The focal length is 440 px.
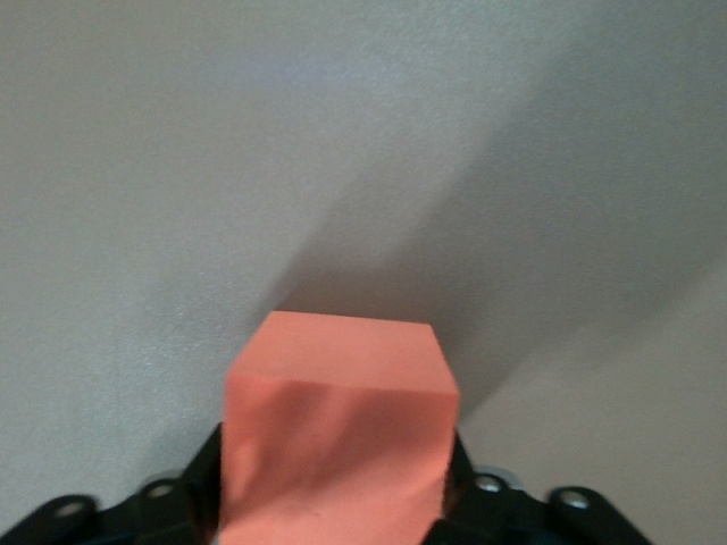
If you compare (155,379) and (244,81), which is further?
(155,379)

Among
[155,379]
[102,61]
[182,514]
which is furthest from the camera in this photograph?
[155,379]

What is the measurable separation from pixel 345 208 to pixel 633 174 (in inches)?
4.22

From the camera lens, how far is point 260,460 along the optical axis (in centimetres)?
11.5

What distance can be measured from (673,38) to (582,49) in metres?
0.03

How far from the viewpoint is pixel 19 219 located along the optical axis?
0.17 metres

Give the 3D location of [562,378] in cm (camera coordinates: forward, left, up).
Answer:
(17.7, -8.0, -4.2)

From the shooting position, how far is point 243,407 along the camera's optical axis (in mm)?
113

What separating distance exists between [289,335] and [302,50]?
99 mm

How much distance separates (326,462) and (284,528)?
23 mm

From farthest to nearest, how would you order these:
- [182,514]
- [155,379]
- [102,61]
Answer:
[155,379] → [102,61] → [182,514]

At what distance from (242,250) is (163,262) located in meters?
0.03

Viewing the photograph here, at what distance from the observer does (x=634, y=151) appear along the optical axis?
0.16m

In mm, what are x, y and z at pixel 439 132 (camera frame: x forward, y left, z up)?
(159, -26, 51)

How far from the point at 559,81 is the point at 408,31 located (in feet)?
0.18

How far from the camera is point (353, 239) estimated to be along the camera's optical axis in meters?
0.17

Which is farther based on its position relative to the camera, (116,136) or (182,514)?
(116,136)

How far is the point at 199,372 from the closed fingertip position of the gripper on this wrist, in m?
0.06

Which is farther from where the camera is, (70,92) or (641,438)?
(641,438)

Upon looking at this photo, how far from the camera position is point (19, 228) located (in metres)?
0.17

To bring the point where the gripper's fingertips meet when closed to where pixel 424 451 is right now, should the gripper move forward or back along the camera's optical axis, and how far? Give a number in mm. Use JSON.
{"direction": "back", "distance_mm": 49}

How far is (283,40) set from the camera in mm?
153

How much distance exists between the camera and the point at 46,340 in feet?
0.57

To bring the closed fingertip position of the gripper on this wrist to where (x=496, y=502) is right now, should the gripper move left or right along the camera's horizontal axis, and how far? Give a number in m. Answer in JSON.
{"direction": "right", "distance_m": 0.042}

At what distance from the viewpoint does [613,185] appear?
0.16m

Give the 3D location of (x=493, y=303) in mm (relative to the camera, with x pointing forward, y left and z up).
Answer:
(171, -50, -11)

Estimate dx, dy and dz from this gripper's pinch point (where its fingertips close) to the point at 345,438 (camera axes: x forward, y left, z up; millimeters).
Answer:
(-50, -6, 17)
